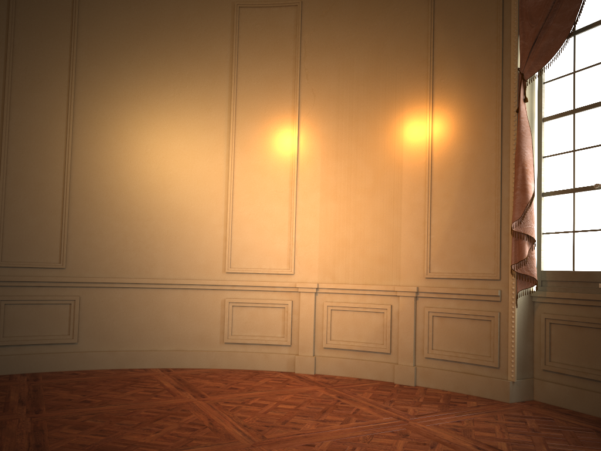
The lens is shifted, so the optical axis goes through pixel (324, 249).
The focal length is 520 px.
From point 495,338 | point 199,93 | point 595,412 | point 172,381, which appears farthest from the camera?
point 199,93

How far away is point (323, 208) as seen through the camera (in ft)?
17.0

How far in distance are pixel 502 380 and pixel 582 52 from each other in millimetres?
2635

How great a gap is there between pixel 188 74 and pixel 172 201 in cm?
132

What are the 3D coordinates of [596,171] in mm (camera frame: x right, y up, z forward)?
(2031, 580, 3885)

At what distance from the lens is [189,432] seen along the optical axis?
124 inches

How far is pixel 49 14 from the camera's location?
4.97m

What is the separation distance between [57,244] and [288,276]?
2.22 metres

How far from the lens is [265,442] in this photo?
3.00 m

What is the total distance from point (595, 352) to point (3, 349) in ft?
16.3

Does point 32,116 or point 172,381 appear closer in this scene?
point 172,381

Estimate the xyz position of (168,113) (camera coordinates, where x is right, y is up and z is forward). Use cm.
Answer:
(-160, 140, 533)

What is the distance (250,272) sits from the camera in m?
5.28

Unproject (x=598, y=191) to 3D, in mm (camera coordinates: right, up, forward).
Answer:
(2033, 429, 3864)

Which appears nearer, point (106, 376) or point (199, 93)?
point (106, 376)

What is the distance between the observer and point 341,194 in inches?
203

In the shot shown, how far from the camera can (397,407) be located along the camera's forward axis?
389 cm

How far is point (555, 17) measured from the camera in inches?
155

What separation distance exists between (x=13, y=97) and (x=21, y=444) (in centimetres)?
337

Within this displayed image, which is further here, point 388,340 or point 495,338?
point 388,340

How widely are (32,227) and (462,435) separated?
13.6 feet

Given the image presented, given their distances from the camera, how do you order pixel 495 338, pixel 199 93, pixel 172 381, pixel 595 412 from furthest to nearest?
pixel 199 93
pixel 172 381
pixel 495 338
pixel 595 412

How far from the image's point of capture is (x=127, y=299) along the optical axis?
5.16m
